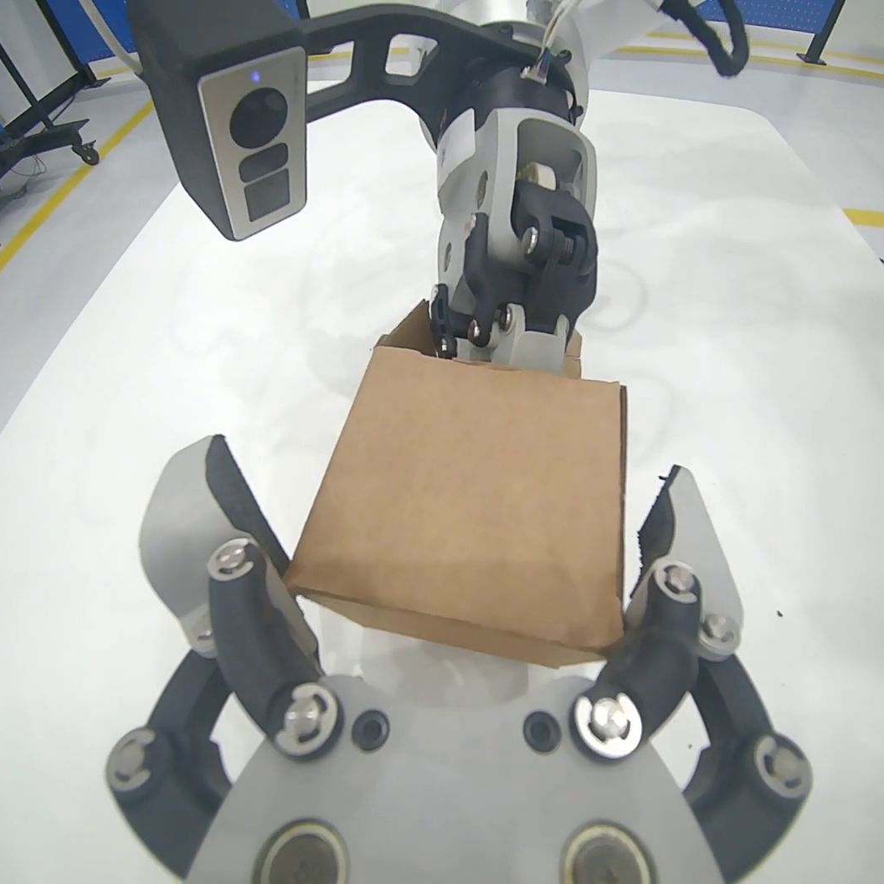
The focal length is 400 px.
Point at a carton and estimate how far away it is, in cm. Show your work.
Pixel: (470, 492)
Edge pixels: (320, 489), (623, 504)
Span in the image = sqrt((623 - 320)**2 + (504 - 489)**2) = 303 px
True span ~ 7.9 cm
Distance from the camera = focal length * true span / span in the image = 400 * 7.9 / 303 = 10.4 cm
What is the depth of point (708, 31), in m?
0.122
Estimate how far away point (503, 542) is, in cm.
9.6
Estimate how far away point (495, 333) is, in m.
0.133
